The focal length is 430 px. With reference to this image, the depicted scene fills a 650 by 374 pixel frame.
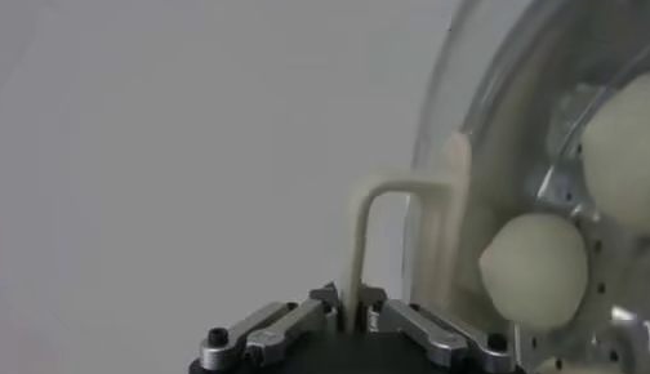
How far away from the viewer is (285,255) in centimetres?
58.6

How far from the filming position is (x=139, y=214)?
56.7 centimetres

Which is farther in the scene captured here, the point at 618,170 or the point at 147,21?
the point at 147,21

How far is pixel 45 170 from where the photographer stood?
0.55 meters

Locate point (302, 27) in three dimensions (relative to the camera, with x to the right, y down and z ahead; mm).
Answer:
(-28, -199, 529)

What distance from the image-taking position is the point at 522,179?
301 mm

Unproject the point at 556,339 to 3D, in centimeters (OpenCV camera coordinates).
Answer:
(15.0, 9.9, 27.0)

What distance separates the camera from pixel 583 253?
250mm

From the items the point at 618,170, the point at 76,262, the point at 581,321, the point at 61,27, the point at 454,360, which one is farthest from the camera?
the point at 76,262

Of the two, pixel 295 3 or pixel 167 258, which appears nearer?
pixel 295 3

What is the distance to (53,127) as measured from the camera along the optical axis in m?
0.54

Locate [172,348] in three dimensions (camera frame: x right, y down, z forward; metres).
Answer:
(-0.218, 0.231, 0.604)

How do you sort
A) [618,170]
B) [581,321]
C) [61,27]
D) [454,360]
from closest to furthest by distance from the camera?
[454,360]
[618,170]
[581,321]
[61,27]

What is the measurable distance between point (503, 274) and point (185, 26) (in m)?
0.46

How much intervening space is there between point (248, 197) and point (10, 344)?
399 mm

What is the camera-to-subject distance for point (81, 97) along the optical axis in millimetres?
536

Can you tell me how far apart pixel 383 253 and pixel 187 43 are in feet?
1.23

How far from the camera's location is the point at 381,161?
56.7cm

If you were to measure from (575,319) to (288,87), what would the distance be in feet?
1.33

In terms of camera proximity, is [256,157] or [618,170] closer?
[618,170]

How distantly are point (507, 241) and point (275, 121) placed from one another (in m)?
0.35

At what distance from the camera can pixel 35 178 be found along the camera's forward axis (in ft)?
1.81

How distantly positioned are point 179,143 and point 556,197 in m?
0.44
